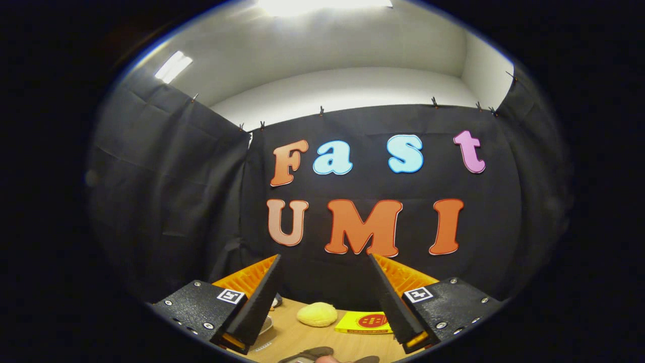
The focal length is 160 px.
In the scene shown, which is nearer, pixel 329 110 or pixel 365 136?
pixel 365 136

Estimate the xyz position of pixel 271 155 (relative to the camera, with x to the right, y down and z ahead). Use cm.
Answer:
(-41.8, -28.3, 117.3)

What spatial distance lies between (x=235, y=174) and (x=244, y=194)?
0.216 meters

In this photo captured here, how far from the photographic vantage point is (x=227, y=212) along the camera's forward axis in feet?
3.434

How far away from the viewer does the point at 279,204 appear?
1.007 meters

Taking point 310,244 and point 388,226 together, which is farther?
point 310,244

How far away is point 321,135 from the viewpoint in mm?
1034

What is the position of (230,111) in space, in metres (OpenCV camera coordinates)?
(-1.699, -1.535, 2.226)

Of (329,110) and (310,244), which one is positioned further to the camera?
(329,110)

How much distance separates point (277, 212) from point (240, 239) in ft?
1.380

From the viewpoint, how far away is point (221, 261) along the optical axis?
85.8 cm

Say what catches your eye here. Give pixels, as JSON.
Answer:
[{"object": "wooden table", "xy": [302, 338]}]

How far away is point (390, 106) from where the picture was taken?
0.893 metres

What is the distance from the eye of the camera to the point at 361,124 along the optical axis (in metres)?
0.937

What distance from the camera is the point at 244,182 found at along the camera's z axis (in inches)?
47.76

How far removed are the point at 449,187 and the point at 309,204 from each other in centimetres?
75.7

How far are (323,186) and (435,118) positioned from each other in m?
0.831

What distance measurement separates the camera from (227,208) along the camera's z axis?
105.8cm
